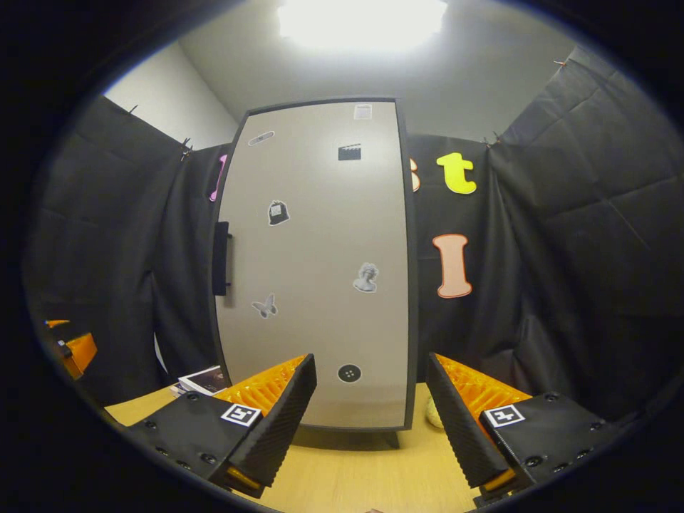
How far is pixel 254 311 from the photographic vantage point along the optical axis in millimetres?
375

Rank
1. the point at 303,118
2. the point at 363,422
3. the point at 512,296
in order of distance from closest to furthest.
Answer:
the point at 363,422
the point at 303,118
the point at 512,296

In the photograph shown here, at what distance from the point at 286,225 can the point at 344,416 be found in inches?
16.62

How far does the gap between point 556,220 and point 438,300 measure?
0.682 m

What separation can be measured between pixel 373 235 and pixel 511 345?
0.977 meters

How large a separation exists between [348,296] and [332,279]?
4.1 cm

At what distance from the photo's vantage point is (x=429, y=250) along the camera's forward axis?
3.423 ft

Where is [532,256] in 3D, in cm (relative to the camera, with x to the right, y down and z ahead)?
(78.8, -0.8, 70.7)

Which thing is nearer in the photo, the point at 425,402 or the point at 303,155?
the point at 303,155

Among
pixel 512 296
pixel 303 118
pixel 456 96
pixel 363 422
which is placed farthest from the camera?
pixel 456 96

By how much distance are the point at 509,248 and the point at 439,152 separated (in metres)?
0.694

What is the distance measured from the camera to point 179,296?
1.007 metres

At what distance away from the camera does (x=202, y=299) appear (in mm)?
1012

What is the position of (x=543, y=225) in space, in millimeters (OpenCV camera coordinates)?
(762, -145, 609)

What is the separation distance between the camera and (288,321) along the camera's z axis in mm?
368

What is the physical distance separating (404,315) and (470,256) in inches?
31.26

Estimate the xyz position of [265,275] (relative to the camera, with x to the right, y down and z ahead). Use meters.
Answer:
(-0.135, 0.036, 0.381)

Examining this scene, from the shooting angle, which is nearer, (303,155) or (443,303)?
(303,155)

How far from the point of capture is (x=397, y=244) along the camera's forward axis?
0.361 m

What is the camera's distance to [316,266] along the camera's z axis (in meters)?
0.374

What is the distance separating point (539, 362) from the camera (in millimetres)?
550

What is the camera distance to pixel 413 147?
111.8cm

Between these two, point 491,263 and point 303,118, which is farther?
point 491,263
